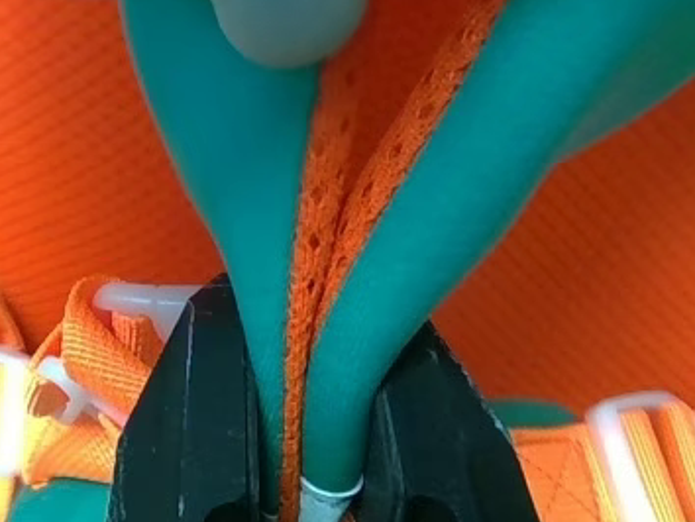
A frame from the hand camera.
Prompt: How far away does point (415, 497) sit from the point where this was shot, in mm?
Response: Approximately 82 mm.

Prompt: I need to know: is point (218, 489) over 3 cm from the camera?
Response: Yes.

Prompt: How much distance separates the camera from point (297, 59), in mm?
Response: It's roughly 81 mm from the lens.

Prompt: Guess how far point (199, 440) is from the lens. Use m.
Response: Roughly 0.084 m from the viewpoint.

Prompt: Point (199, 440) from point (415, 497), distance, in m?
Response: About 0.024 m, straight-line.

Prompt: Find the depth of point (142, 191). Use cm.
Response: It's 13.1 cm away.

